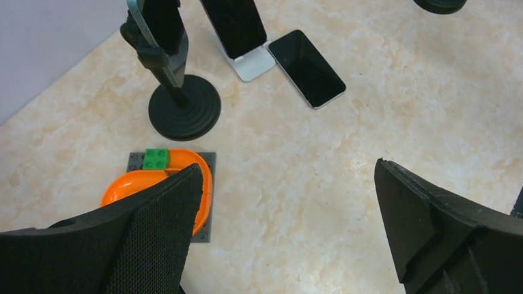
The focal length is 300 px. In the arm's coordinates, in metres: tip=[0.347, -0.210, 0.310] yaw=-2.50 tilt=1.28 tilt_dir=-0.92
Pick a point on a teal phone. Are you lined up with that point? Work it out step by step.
Teal phone: at (151, 1)
Where the gripper would land if lowered straight down: (294, 226)
Offset right in the image ≈ -0.120 m
Offset up in the image ≈ 0.157 m
Image right, in the arm's axes = (cos(yaw), sin(yaw)) = (cos(-2.50), sin(-2.50)) = (-0.801, -0.598)
Image up, in the arm's axes = (-sin(yaw), cos(yaw)) = (0.598, -0.801)
Move = offset right × image right + offset up × image up = -0.120 × (-0.801, -0.598) + 0.157 × (0.598, -0.801) = (0.190, -0.054) m
Target = tip + move = (0.347, -0.210) + (0.190, -0.054) = (0.537, -0.264) m
Length of the move = √(0.190² + (-0.054)²) = 0.198 m
Lined up (within 0.02 m)? 0.198 ≥ 0.02, so no
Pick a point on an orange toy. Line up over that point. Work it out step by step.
Orange toy: at (137, 179)
Where the gripper would land if lowered straight down: (294, 226)
Offset right in the image ≈ -0.215 m
Offset up in the image ≈ 0.056 m
Image right, in the arm's axes = (cos(yaw), sin(yaw)) = (cos(-2.50), sin(-2.50)) = (-0.801, -0.598)
Image up, in the arm's axes = (-sin(yaw), cos(yaw)) = (0.598, -0.801)
Move = offset right × image right + offset up × image up = -0.215 × (-0.801, -0.598) + 0.056 × (0.598, -0.801) = (0.206, 0.084) m
Target = tip + move = (0.347, -0.210) + (0.206, 0.084) = (0.553, -0.126) m
Length of the move = √(0.206² + 0.084²) = 0.222 m
Already lined up (within 0.02 m)? 0.222 ≥ 0.02, so no
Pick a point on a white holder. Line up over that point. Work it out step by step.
White holder: at (254, 63)
Where the gripper would land if lowered straight down: (294, 226)
Offset right in the image ≈ -0.069 m
Offset up in the image ≈ 0.262 m
Image right, in the arm's axes = (cos(yaw), sin(yaw)) = (cos(-2.50), sin(-2.50)) = (-0.801, -0.598)
Image up, in the arm's axes = (-sin(yaw), cos(yaw)) = (0.598, -0.801)
Move = offset right × image right + offset up × image up = -0.069 × (-0.801, -0.598) + 0.262 × (0.598, -0.801) = (0.212, -0.169) m
Target = tip + move = (0.347, -0.210) + (0.212, -0.169) = (0.559, -0.379) m
Length of the move = √(0.212² + (-0.169)²) = 0.271 m
Already lined up (within 0.02 m)? 0.271 ≥ 0.02, so no
